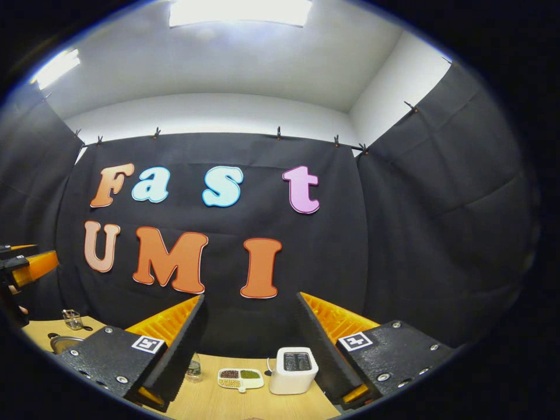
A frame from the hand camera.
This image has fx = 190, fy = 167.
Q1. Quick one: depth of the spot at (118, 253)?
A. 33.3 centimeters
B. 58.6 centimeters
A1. B.

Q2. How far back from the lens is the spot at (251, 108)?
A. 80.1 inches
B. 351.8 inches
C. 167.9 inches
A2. A.

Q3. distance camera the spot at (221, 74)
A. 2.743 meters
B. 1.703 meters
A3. B.

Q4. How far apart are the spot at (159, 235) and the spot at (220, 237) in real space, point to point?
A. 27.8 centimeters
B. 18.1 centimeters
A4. A.

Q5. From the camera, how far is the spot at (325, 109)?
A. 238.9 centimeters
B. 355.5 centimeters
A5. A.

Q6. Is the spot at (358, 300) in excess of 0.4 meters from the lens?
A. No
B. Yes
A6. B.

